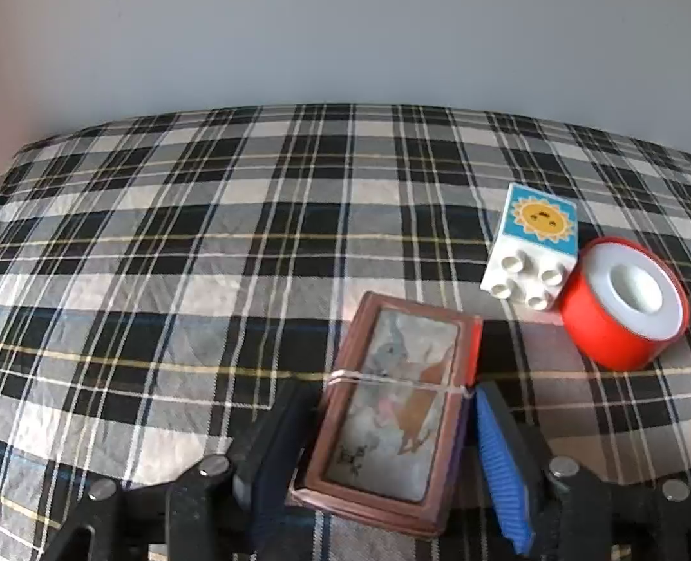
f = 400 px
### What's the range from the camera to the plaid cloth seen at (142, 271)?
16.5 centimetres.

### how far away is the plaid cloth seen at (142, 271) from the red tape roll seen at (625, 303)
20.3 centimetres.

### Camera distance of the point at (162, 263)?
16.8 centimetres.

